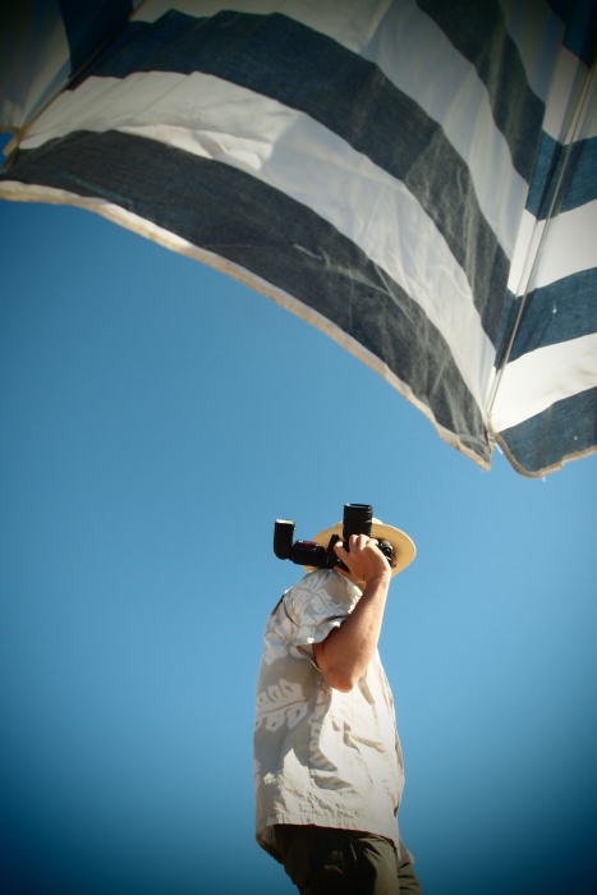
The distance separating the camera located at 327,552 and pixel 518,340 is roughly 77.5 centimetres.
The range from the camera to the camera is 149.8 centimetres.
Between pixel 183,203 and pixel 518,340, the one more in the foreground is pixel 183,203.
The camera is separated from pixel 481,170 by 118.3 centimetres.
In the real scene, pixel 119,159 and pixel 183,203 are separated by 12.4 centimetres, point to point.
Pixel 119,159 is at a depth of 86.3 centimetres.
